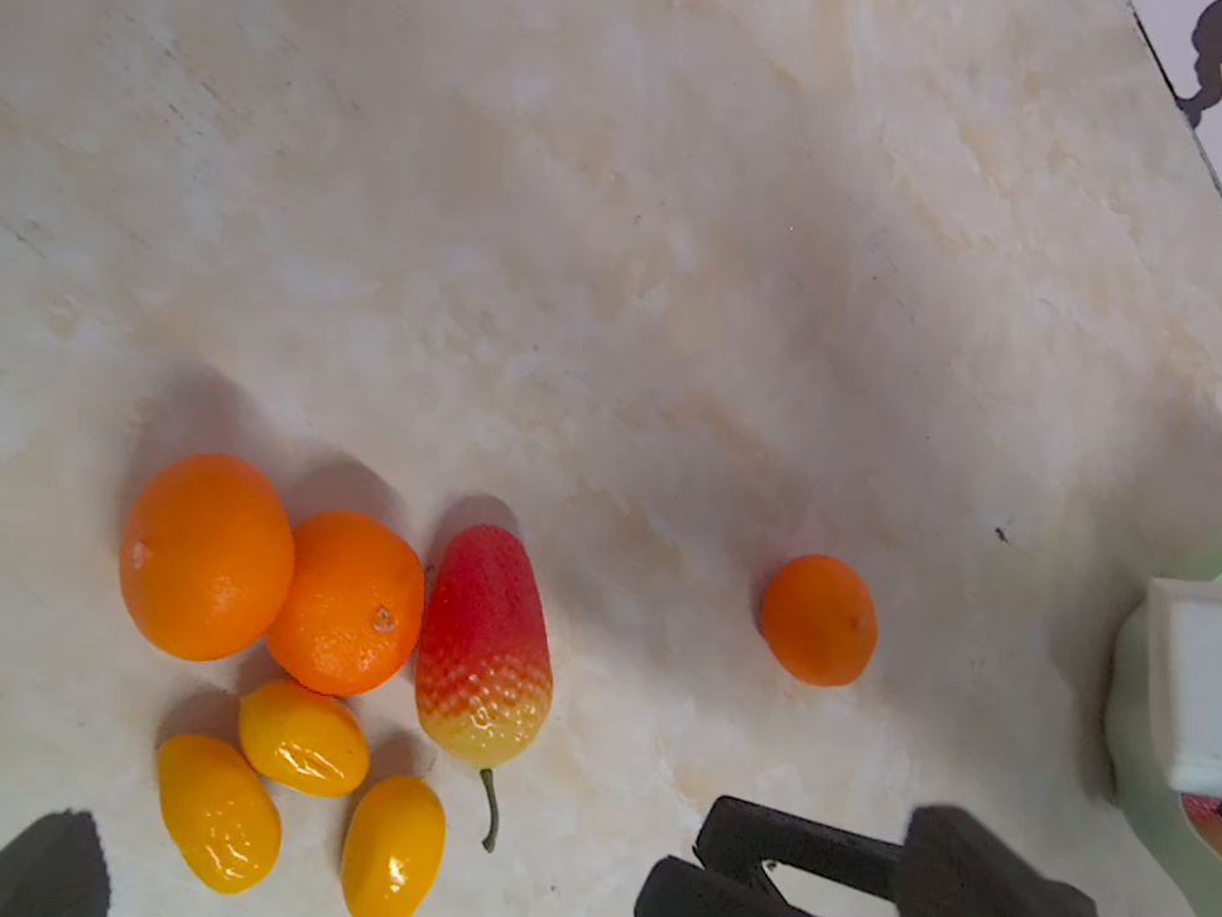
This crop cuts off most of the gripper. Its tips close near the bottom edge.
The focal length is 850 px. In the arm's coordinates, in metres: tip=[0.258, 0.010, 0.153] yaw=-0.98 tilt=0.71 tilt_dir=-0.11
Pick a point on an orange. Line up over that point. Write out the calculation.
Orange: at (207, 552)
Spot straight below the gripper: (242, 651)
Gap right in the image ≈ -0.009 m
Gap up in the image ≈ 0.022 m
Image right, in the arm's axes = (cos(yaw), sin(yaw)) = (cos(-0.98), sin(-0.98)) = (0.557, -0.830)
Image up, in the arm's axes = (-sin(yaw), cos(yaw)) = (0.830, 0.557)
Move = gap right * image right + gap up * image up = -0.009 * (0.557, -0.830) + 0.022 * (0.830, 0.557) = (0.013, 0.020) m
New position = tip + move = (0.258, 0.010) + (0.013, 0.020) = (0.271, 0.030) m
Length of the move = sqrt(0.013^2 + 0.020^2) = 0.024 m
Lined up before the move (within 0.02 m)? 0.024 >= 0.02, so no
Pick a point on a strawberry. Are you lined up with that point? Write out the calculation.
Strawberry: at (485, 683)
Spot straight below the gripper: (242, 651)
Gap right in the image ≈ 0.065 m
Gap up in the image ≈ -0.017 m
Image right, in the arm's axes = (cos(yaw), sin(yaw)) = (cos(-0.98), sin(-0.98)) = (0.557, -0.830)
Image up, in the arm's axes = (-sin(yaw), cos(yaw)) = (0.830, 0.557)
Move = gap right * image right + gap up * image up = 0.065 * (0.557, -0.830) + (-0.017) * (0.830, 0.557) = (0.022, -0.063) m
New position = tip + move = (0.258, 0.010) + (0.022, -0.063) = (0.280, -0.053) m
Length of the move = sqrt(0.022^2 + (-0.063)^2) = 0.067 m
Lined up (within 0.02 m)? 0.067 >= 0.02, so no
